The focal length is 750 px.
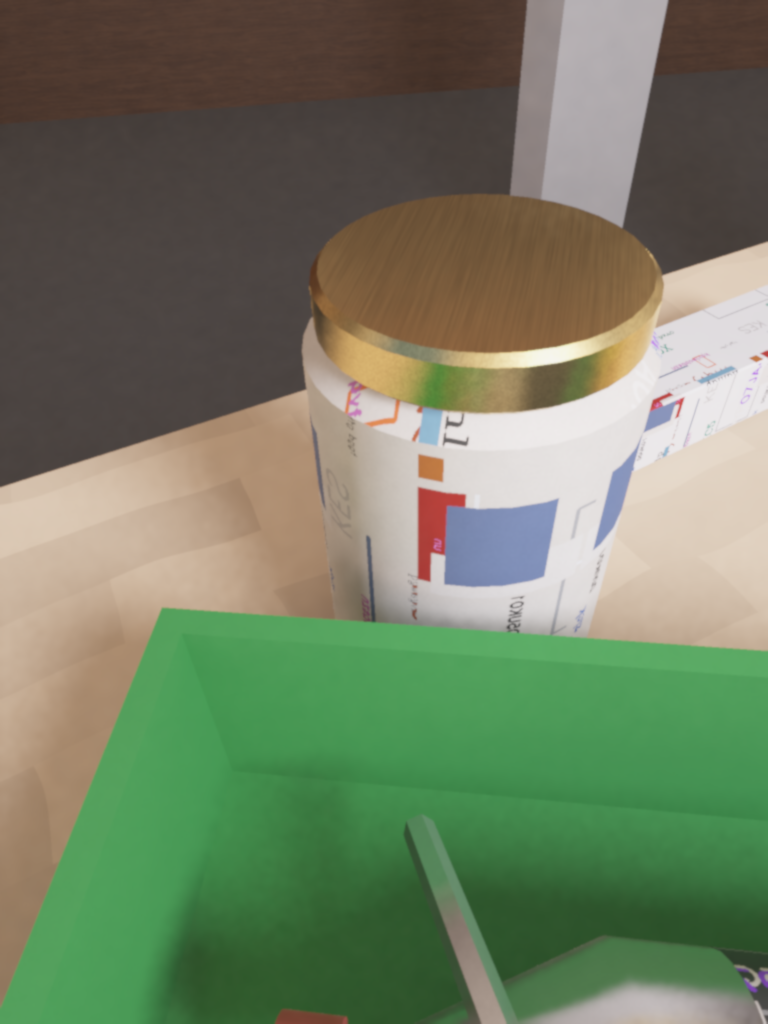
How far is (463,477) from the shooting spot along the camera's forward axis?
16.2cm

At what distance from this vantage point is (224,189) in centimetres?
260.8

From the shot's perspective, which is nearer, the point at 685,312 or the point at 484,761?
the point at 484,761

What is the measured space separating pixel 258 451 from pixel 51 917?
234 millimetres

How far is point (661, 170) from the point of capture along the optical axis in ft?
8.580

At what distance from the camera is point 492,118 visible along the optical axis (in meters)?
3.054

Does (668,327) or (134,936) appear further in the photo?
(668,327)

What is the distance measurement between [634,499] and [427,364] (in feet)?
0.647

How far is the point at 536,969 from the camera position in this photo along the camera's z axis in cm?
15.2

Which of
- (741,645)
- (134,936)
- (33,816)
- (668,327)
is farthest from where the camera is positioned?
(668,327)

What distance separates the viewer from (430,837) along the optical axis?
173mm

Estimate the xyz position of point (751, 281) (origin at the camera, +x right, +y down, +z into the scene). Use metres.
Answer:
(0.220, -0.138, 0.447)

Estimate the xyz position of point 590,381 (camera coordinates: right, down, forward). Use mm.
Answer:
(42, -27, 153)

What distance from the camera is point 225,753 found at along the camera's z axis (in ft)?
0.733

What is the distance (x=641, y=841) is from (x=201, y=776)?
0.412 ft

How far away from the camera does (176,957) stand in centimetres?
19.1

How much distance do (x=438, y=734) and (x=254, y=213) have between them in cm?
252.4

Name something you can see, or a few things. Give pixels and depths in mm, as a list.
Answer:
- jar (478, 408): 153 mm
